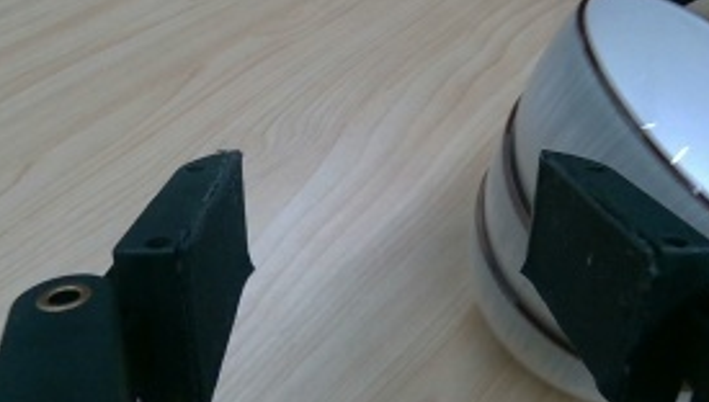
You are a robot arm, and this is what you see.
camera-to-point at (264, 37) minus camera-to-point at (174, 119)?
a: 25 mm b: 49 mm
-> b
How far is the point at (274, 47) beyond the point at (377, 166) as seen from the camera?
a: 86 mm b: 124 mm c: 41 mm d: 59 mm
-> d
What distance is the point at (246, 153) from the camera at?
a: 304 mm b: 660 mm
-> a
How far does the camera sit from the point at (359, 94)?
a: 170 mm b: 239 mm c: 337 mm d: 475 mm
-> c
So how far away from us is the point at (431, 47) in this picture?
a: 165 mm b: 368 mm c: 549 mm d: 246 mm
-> b
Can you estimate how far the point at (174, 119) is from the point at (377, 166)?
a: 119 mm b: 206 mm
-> a
